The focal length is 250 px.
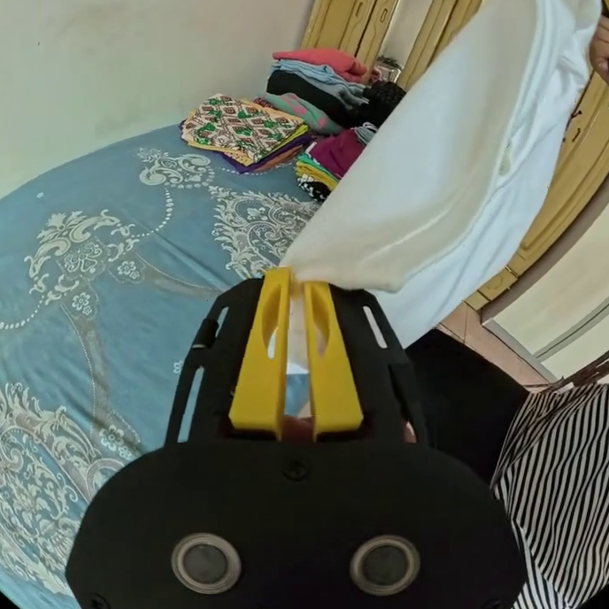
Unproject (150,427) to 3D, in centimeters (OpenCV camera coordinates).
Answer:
(-28.5, 23.8, 38.7)

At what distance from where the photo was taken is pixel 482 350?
5.677ft

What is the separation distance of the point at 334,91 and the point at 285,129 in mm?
388

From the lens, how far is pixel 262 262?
2.207 feet

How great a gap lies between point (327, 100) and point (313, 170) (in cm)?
55.0

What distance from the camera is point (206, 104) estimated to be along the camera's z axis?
0.904m

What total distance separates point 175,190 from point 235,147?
0.293m

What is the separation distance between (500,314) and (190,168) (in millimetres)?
2347

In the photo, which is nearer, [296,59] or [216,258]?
[216,258]

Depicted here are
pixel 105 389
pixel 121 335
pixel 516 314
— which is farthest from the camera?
pixel 516 314

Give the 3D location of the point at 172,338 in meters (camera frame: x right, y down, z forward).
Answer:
(-0.282, 0.077, 0.490)

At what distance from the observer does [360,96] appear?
1.028 m

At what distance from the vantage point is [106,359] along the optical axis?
0.413 metres

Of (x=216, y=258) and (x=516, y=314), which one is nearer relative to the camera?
(x=216, y=258)

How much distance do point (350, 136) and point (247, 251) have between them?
708 millimetres

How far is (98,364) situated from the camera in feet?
1.319

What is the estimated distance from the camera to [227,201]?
774mm

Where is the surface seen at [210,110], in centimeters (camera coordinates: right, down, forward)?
(-44.2, -90.5, 89.6)

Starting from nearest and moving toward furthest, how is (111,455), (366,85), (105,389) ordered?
(111,455)
(105,389)
(366,85)

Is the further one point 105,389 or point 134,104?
point 134,104

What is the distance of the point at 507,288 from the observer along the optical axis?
65.68 inches

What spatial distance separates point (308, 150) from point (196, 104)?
81.8 centimetres

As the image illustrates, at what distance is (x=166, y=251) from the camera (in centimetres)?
59.7
